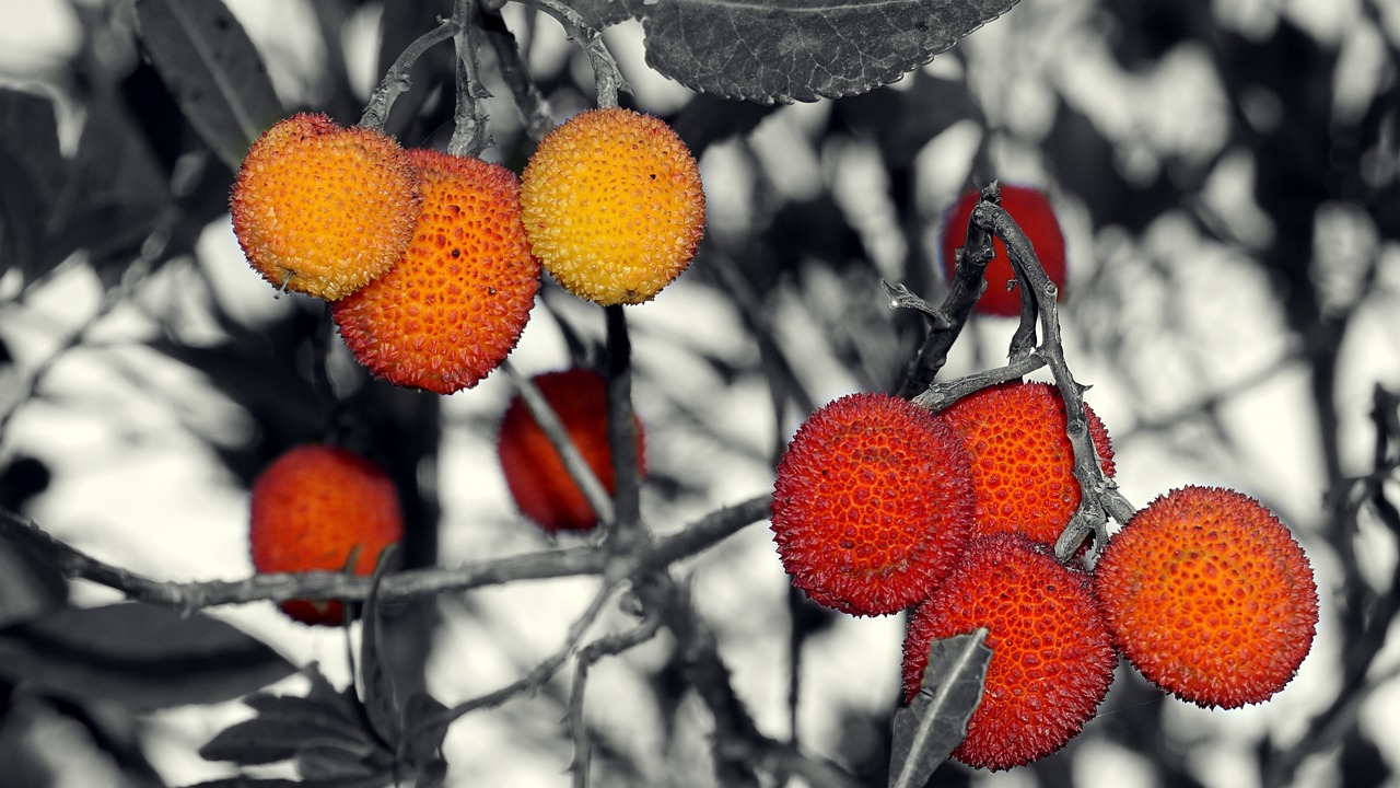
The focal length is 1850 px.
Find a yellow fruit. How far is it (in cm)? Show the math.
Location: (614, 205)
Edge pixels: (596, 109), (629, 303)
Size in the image = sqrt((629 - 596)^2 + (303 - 109)^2) = 197 px
Physical size: about 1.9 cm
Distance from the camera = focal length * physical size / size in the image = 1850 * 1.9 / 197 = 17.8 cm
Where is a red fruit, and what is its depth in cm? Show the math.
Location: (446, 284)
Edge pixels: (405, 384), (498, 165)
Size in the image = sqrt((498 - 405)^2 + (384 - 165)^2) = 238 px
Physical size: about 2.3 cm
Distance from the camera = focal length * physical size / size in the image = 1850 * 2.3 / 238 = 17.9 cm
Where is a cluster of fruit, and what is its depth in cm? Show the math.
Location: (1006, 575)
Edge pixels: (780, 474), (1305, 655)
Size in the image = sqrt((1305 - 780)^2 + (655 - 474)^2) = 555 px
Physical size: about 5.4 cm
Distance from the camera = focal length * physical size / size in the image = 1850 * 5.4 / 555 = 18.0 cm
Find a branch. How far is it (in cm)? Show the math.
Location: (1071, 393)
Edge pixels: (995, 185), (1103, 547)
Size in the image = sqrt((1103 - 995)^2 + (547 - 185)^2) = 378 px
Physical size: about 3.7 cm
Distance from the camera = focal length * physical size / size in the image = 1850 * 3.7 / 378 = 18.1 cm
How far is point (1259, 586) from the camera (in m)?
0.18
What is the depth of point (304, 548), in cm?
26.1
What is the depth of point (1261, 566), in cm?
18.1
